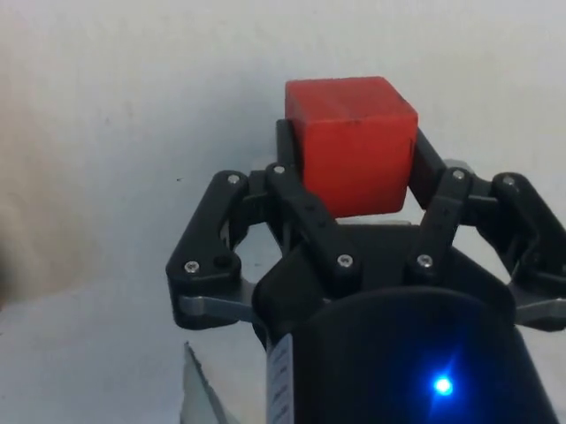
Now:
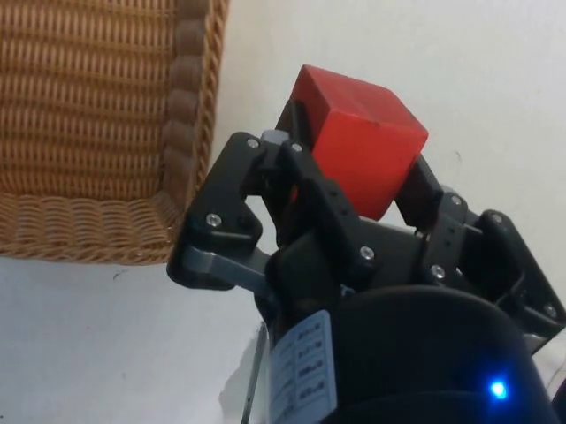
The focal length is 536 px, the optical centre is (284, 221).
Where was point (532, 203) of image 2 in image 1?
[458, 104]
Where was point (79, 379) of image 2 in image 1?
out of view
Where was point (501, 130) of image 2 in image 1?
[358, 28]
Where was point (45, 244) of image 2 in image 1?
out of view
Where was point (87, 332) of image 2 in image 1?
[3, 403]
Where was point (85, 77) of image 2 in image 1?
out of view
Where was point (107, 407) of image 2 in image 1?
out of view
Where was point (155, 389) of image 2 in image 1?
out of view
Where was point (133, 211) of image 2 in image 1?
out of view
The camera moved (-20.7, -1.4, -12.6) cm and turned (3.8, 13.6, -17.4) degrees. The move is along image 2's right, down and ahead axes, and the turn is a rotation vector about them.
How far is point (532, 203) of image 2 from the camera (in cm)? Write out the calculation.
Same point in image 1: (458, 104)
Lens distortion: small
Without the rotation = (458, 104) rotated by (-3.8, -13.6, 17.4) degrees = (346, 181)
Shift in x = 346 - 532 = -186 px
Pixels from centre = 346 - 284 = 62 px
Depth = (focal length · move right - pixels from centre · move ahead) / shift = (536 · (-20.7) - 62 · (-12.6)) / (-186) = (-11095.2 - (-781.2)) / (-186) = -10314 / (-186) = 55.5 cm
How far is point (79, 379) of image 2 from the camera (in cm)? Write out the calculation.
Same point in image 1: out of view, so can't triangulate
Depth by eye ≈ 55.3 cm
